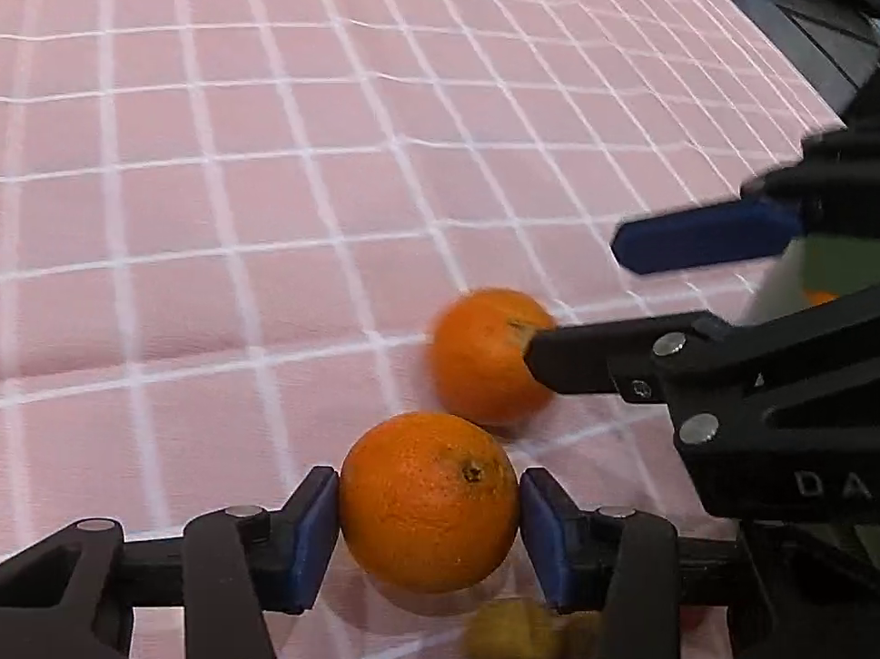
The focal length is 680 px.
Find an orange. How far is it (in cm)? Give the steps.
Location: (430, 493)
Edge pixels: (429, 413), (429, 593)
Size in the image = 593 - 413 = 180 px
Physical size ≈ 4.0 cm
Distance from the camera = focal length * physical size / size in the image = 680 * 4.0 / 180 = 15.1 cm
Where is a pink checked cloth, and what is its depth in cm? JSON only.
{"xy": [82, 210], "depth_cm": 21.2}
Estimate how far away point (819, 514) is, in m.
0.093
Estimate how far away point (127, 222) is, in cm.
21.5
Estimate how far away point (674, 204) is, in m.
0.320
